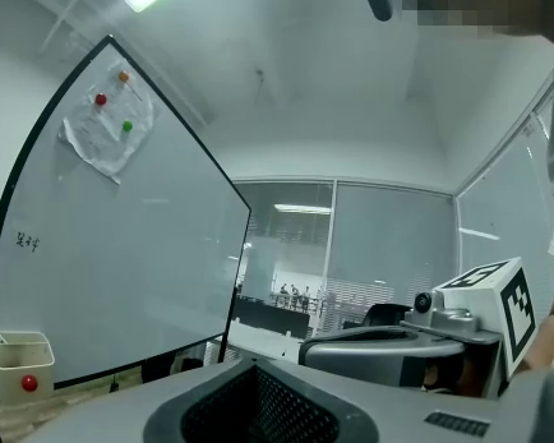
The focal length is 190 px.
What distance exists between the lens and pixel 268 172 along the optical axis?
2.28 m

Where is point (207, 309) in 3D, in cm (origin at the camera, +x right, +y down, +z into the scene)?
(-36.2, 45.5, 88.9)

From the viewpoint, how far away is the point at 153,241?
556mm

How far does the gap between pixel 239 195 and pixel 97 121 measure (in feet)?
2.90

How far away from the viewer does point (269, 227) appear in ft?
6.81

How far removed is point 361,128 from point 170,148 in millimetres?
2273

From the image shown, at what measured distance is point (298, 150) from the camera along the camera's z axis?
2299 mm

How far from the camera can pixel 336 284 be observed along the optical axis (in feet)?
5.64

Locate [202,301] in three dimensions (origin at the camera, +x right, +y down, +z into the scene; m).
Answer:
(-0.368, 0.391, 0.844)

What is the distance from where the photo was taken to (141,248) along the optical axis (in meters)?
0.50

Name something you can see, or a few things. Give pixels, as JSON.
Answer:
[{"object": "small pale box", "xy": [22, 364]}]

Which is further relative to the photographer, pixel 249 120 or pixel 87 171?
pixel 249 120

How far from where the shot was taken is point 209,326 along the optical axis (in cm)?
91.4

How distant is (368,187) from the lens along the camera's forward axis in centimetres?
197.0

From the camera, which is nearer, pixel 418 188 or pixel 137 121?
pixel 137 121

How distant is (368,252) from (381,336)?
5.916 ft

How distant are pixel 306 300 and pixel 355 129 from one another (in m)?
2.02
